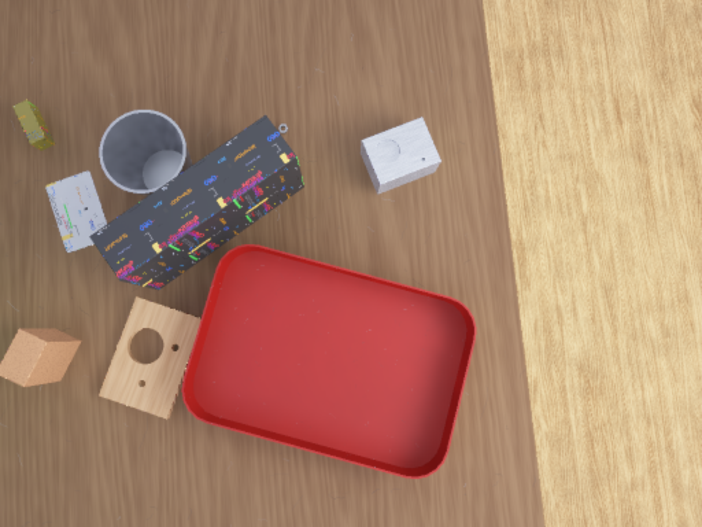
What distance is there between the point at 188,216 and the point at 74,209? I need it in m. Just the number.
0.208

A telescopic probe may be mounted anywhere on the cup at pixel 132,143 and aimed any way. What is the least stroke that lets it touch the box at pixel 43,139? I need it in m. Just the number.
0.102

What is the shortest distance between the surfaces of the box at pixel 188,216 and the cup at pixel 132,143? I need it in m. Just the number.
0.011

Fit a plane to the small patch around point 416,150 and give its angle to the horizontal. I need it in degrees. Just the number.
1

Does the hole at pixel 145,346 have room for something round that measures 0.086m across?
nope

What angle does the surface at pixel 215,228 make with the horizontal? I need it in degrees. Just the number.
90

